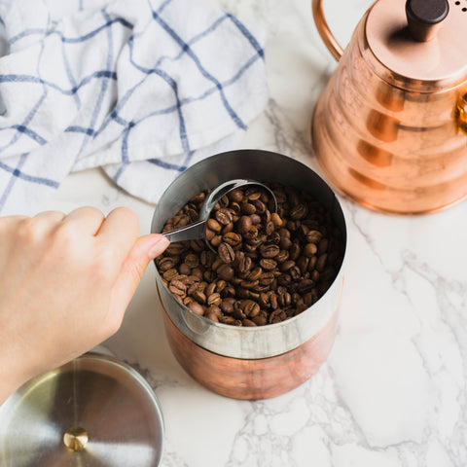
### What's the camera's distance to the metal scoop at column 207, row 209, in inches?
~21.9 in

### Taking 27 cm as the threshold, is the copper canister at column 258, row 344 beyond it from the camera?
yes

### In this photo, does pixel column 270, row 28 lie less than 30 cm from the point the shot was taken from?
no

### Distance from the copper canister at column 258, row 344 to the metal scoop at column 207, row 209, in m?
~0.090 m

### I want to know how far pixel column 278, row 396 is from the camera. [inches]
~22.8 in

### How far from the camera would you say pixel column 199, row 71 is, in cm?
~63.8 cm

